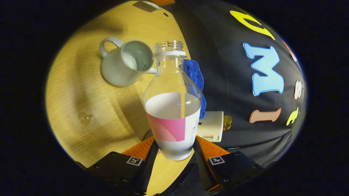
Of the spot at pixel x=158, y=145 and the spot at pixel x=126, y=142, the one sitting further away is the spot at pixel x=126, y=142.
The range from the camera to the spot at pixel x=193, y=54 is 0.43 m.
Of the spot at pixel x=211, y=82 and the spot at pixel x=113, y=99, the camera is farther from the spot at pixel x=211, y=82.
Relative to the camera, the spot at pixel x=156, y=123 sits at a depth of 0.08 m.
The spot at pixel x=108, y=84 appears at a camera distance of 0.13 m.
